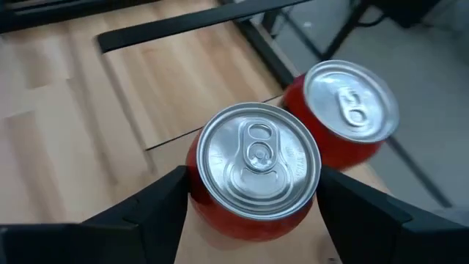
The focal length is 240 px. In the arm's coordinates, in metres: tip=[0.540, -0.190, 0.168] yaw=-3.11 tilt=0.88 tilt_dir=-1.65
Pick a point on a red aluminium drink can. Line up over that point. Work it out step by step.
Red aluminium drink can: pixel (253, 161)
Going straight down, the gripper lands at: (255, 173)
Error right in the image ≈ -0.003 m
Error up in the image ≈ 0.001 m
Image right, in the arm's axes = (cos(yaw), sin(yaw)) = (cos(-3.11), sin(-3.11)) = (-1.000, -0.032)
Image up, in the arm's axes = (-sin(yaw), cos(yaw)) = (0.032, -1.000)
Move = error right × image right + error up × image up = -0.003 × (-1.000, -0.032) + 0.001 × (0.032, -1.000) = (0.003, -0.001) m
New position = tip + move = (0.540, -0.190) + (0.003, -0.001) = (0.543, -0.191) m
Length of the move = √(0.003² + (-0.001)²) = 0.003 m
Lined up to begin with (within 0.02 m)? 0.003 < 0.02, so yes
